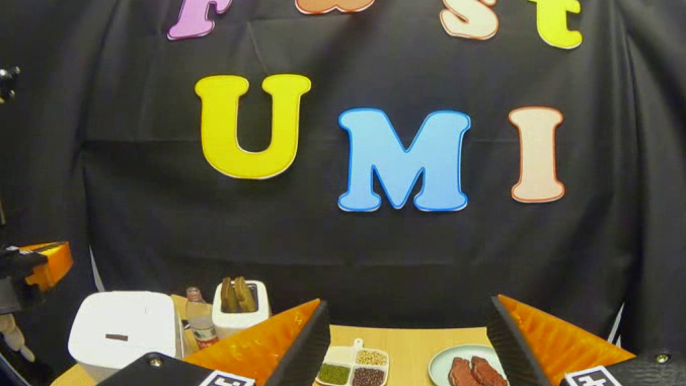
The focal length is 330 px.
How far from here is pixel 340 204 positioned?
2.843 feet

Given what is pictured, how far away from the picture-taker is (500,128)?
0.809 meters

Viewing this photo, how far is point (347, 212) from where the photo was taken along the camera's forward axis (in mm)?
870

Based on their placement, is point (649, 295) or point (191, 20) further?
point (191, 20)

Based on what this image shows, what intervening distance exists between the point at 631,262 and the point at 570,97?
629mm

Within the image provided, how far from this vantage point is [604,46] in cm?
73.9

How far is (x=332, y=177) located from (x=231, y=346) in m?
0.764

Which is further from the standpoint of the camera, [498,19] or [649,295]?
[498,19]

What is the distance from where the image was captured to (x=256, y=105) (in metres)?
0.849

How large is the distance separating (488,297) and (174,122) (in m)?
1.094

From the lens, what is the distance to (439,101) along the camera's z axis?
817 mm

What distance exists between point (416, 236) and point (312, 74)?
0.575 m

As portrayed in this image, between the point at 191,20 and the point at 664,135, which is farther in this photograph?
the point at 191,20

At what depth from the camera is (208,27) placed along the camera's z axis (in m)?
0.831

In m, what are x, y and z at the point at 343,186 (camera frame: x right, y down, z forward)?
(-0.001, -0.018, 0.862)

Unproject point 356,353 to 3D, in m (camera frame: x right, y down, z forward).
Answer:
(0.012, 0.430, 0.690)

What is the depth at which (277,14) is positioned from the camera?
82.4cm

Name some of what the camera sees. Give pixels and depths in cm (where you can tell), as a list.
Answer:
- black cloth wall (404, 262): 87.1 cm
- rice cooker (123, 328)
- bottle (196, 314): 60.3 cm
- plate (443, 370): 60.2 cm
- sectioned dish (355, 369): 62.9 cm
- toaster (239, 302): 64.6 cm
